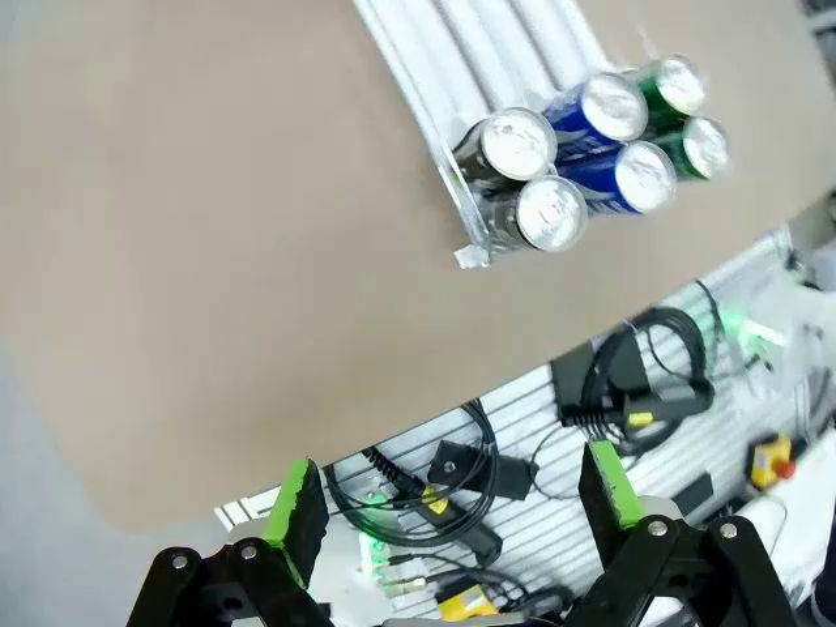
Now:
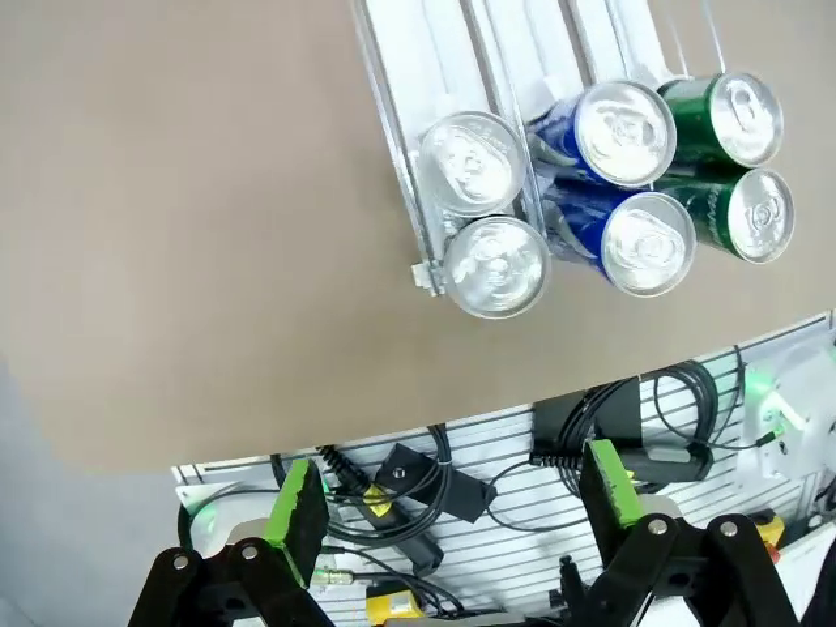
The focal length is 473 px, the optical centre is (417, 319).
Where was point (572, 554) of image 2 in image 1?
hidden
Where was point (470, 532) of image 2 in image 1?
[523, 512]
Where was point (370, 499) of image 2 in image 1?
[428, 498]
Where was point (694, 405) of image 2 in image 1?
[684, 348]
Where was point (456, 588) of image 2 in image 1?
[519, 574]
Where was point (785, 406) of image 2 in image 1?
[761, 329]
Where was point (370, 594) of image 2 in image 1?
[443, 597]
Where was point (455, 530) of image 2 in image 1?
[509, 514]
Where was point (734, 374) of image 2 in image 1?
[710, 313]
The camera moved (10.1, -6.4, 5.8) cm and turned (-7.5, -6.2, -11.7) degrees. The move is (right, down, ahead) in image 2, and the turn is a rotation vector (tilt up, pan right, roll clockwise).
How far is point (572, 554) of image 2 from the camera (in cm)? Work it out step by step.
Same point in image 1: hidden, so can't triangulate
Depth ≈ 64.3 cm
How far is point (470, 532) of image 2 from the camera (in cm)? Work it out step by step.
Same point in image 1: (523, 512)
Lens distortion: too large to triangulate
Depth ≈ 62.1 cm
